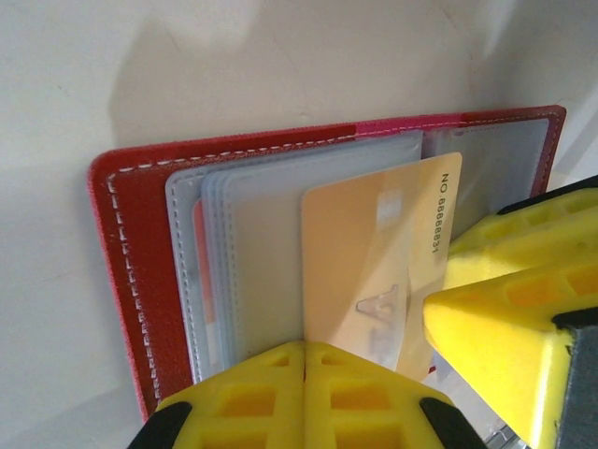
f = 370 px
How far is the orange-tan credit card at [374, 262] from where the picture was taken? 99mm
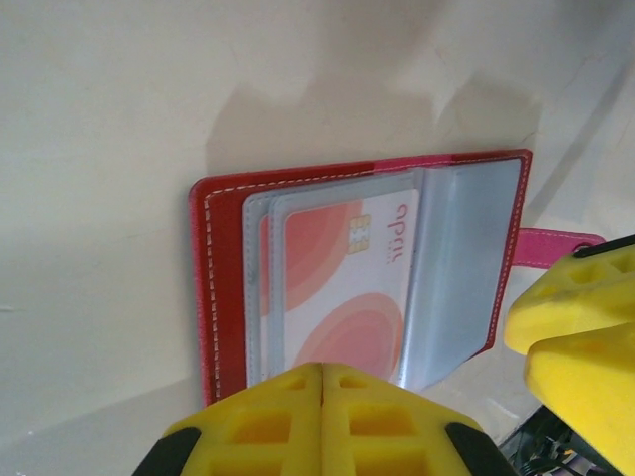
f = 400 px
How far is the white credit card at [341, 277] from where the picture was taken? 119mm
